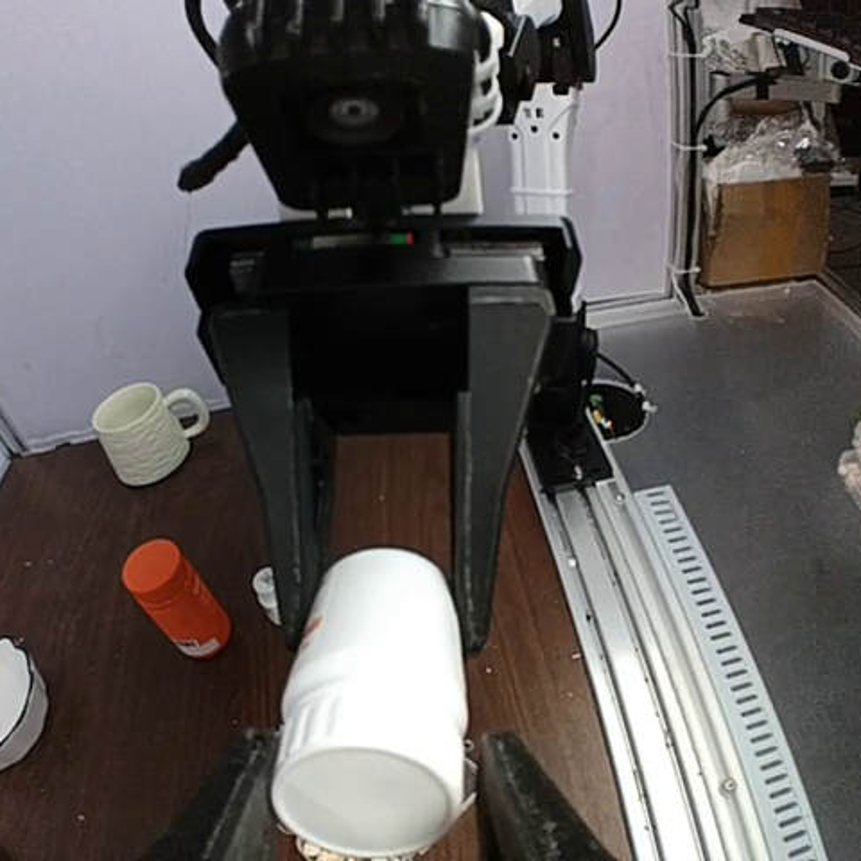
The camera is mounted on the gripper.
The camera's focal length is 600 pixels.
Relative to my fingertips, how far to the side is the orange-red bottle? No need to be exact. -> left: 17cm
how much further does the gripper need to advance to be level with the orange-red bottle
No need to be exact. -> 29cm
